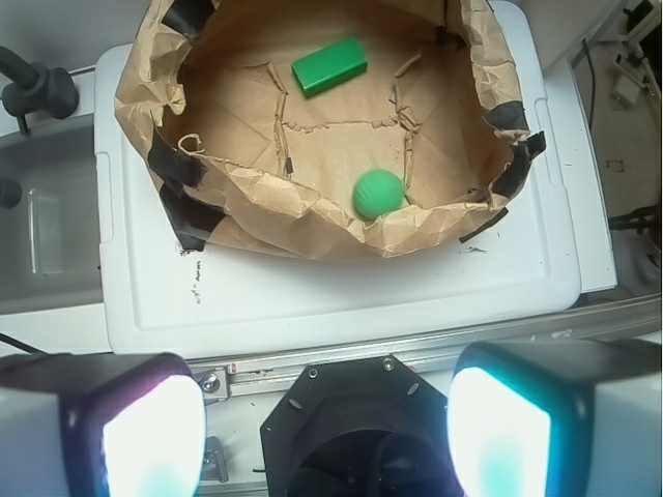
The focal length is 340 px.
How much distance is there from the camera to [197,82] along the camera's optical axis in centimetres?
30.5

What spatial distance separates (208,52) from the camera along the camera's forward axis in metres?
0.299

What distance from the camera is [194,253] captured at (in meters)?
0.304

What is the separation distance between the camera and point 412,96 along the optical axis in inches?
11.76

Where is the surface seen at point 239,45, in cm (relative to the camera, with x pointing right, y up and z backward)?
(-6.8, 18.9, -30.1)

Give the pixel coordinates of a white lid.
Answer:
[312,300]

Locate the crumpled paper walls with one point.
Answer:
[312,222]

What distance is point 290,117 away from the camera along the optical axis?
301 millimetres

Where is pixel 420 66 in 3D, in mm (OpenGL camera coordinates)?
(95, 168, -300)

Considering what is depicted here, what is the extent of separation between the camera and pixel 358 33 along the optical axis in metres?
0.302

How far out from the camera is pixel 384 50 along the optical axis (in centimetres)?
30.3

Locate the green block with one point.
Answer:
[329, 64]

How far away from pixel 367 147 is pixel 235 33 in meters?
0.155

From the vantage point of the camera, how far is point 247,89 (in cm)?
30.3

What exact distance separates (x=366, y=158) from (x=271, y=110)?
95 mm
